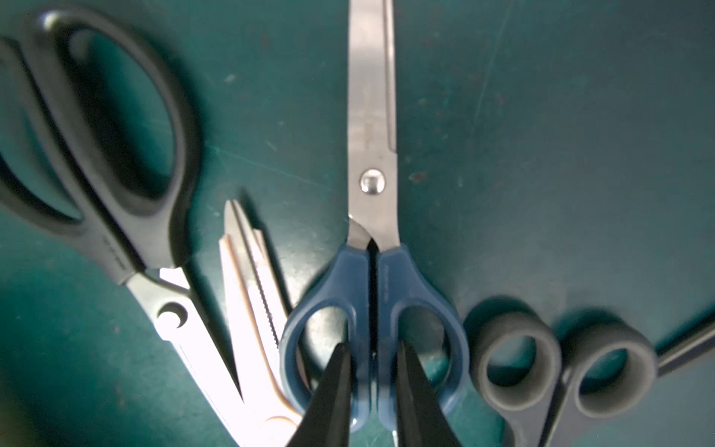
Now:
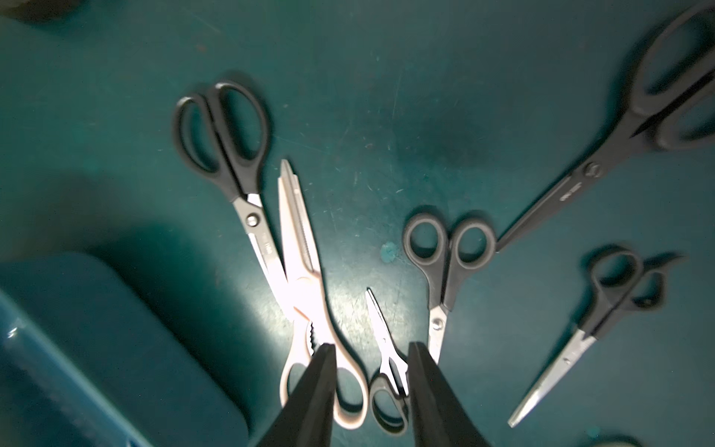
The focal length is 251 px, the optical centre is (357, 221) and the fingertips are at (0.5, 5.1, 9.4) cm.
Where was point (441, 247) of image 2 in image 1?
[549, 378]
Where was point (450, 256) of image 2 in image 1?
[564, 394]
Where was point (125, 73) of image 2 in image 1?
out of view
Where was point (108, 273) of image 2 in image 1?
out of view
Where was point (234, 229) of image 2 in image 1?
[140, 324]
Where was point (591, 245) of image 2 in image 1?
out of view
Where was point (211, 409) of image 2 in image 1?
out of view
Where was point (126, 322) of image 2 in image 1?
out of view
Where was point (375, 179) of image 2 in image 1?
[427, 245]
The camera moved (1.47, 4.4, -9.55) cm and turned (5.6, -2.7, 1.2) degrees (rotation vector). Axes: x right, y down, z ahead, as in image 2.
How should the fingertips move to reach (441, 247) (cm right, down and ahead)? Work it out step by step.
In image 1: (549, 378)
Lens distortion: small
With the camera's turn undone = (549, 378) rotated by (-5.6, 2.7, -1.2) degrees = (587, 417)
Shift in y = 417 - 247 = 170 px
Pixels from centre = 417 - 221 = 196 px
Depth = (focal length · move down - pixels from centre · move ahead) / shift = (251 · 4.4 - 196 · (-9.55)) / 170 = (1104.4 - (-1871.8)) / 170 = 2976.2 / 170 = 17.5 cm
Right of the camera = (x - centre x) · depth / focal length = (441 - 357) · 17.5 / 251 = 5.9 cm
Down from the camera = (y - centre y) · depth / focal length = (247 - 221) · 17.5 / 251 = 1.8 cm
Offset = (right, down, depth) - fingertips = (5.9, 1.8, 17.5) - (0.5, 5.1, 9.4) = (5.4, -3.3, 8.1) cm
Between the fingers? no
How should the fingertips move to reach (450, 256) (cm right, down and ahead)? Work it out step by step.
In image 1: (564, 394)
Lens distortion: small
With the camera's turn undone = (564, 394) rotated by (-5.6, 2.7, -1.2) degrees = (607, 437)
Shift in y = 437 - 256 = 181 px
Pixels from centre = 437 - 221 = 216 px
Depth = (focal length · move down - pixels from centre · move ahead) / shift = (251 · 4.4 - 216 · (-9.55)) / 181 = (1104.4 - (-2062.8)) / 181 = 3167.2 / 181 = 17.5 cm
Right of the camera ≈ 6.5 cm
Down from the camera ≈ 2.2 cm
Offset = (right, down, depth) - fingertips = (6.5, 2.2, 17.5) - (0.5, 5.1, 9.4) = (6.0, -2.9, 8.1) cm
Between the fingers? no
